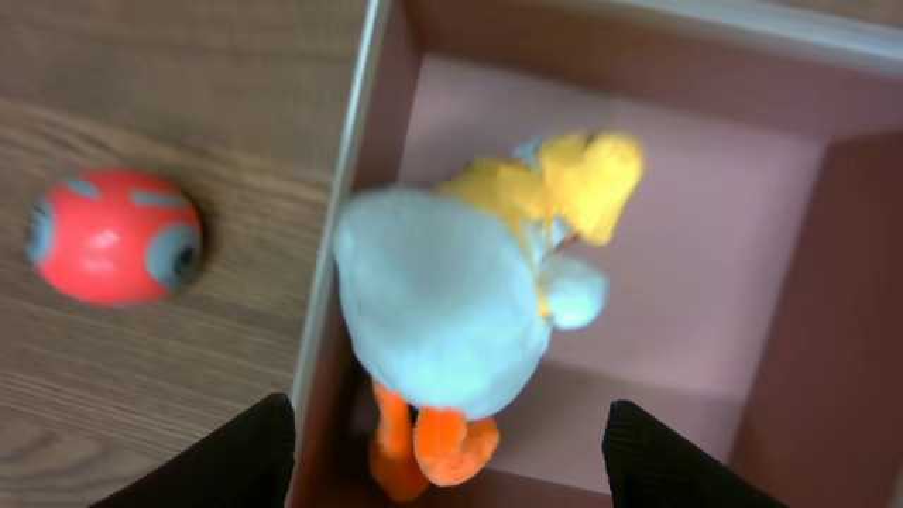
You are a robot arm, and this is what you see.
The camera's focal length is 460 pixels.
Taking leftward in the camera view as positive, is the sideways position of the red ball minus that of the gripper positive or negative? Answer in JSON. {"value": "positive"}
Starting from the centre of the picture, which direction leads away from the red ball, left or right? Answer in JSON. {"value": "right"}
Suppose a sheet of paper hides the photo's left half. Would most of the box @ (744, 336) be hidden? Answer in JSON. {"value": "no"}
